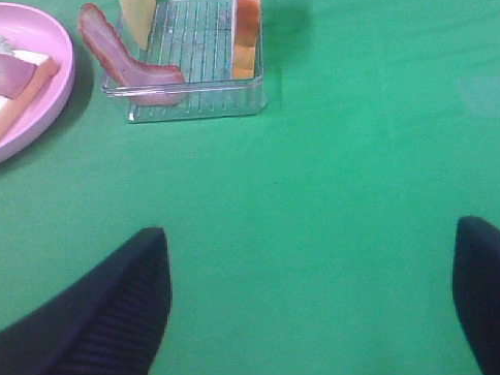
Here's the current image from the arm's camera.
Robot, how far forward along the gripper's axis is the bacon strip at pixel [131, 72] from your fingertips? Roughly 34.0 centimeters
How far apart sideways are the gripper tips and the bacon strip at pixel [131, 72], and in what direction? Left 14.4 centimeters
